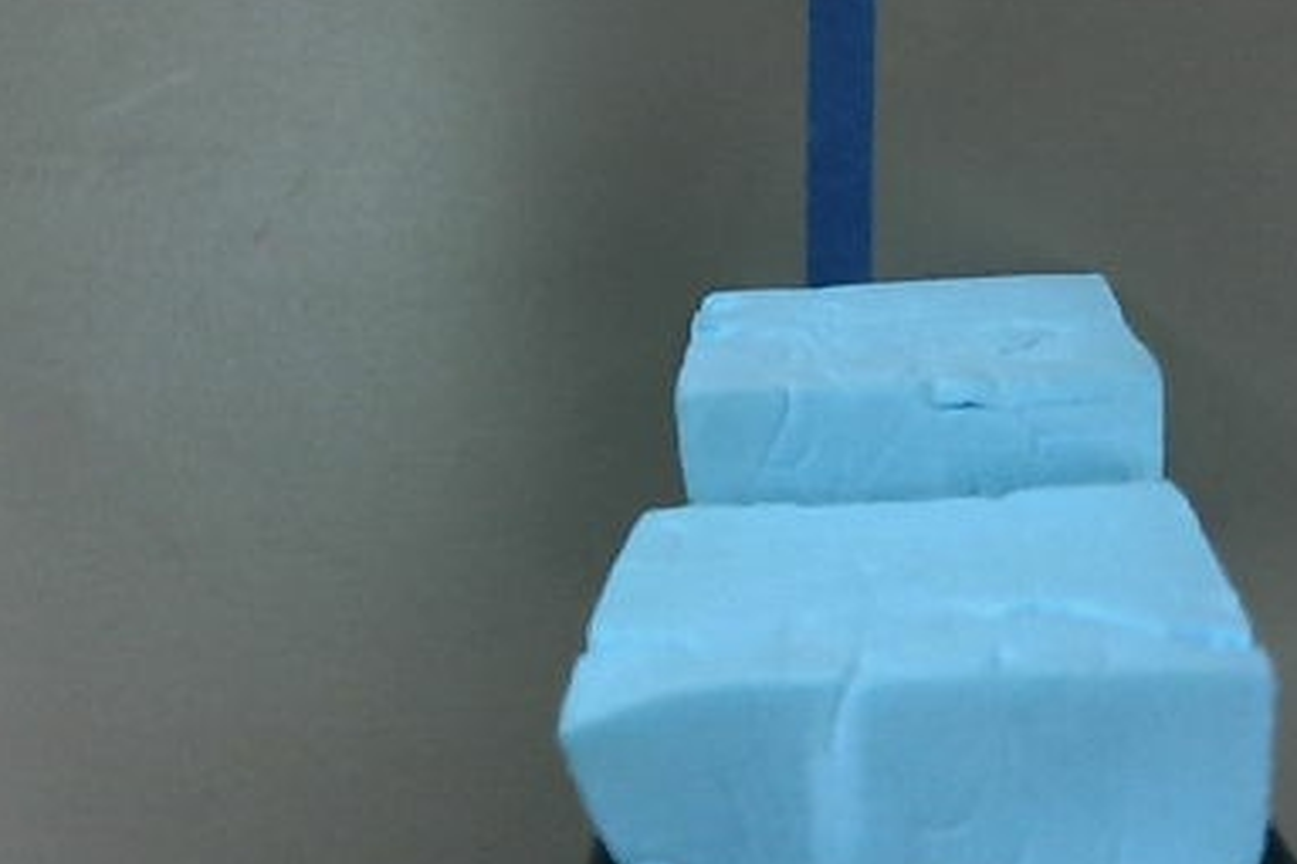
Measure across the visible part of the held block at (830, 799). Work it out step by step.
Physical size ≈ 5.6 cm
Edges: (587, 799), (1264, 799)
Apparent size = 1264 − 587 = 677 px
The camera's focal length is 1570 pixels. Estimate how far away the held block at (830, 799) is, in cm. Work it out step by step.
Distance = focal length × physical size ÷ apparent size = 1570 × 5.6 ÷ 677 = 13.0 cm
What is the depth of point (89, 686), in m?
0.26
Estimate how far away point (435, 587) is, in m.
0.26
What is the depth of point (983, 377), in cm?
18.6
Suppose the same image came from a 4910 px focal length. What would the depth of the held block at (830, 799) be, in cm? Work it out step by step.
Distance = focal length × physical size ÷ apparent size = 4910 × 5.6 ÷ 677 = 40.6 cm
